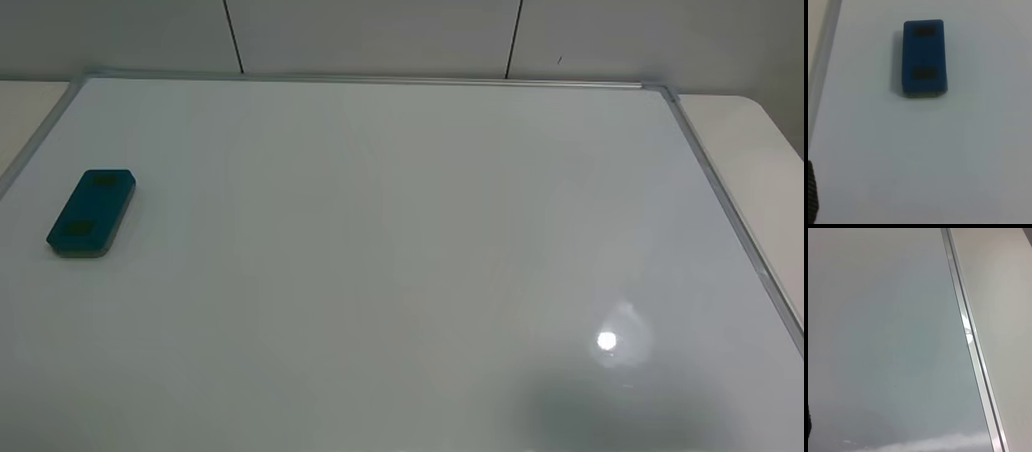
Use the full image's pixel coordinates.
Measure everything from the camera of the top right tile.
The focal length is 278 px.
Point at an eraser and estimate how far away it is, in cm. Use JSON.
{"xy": [923, 59], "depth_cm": 41.7}
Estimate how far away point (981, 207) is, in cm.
33.6
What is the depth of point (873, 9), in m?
0.493
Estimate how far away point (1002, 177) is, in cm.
35.6
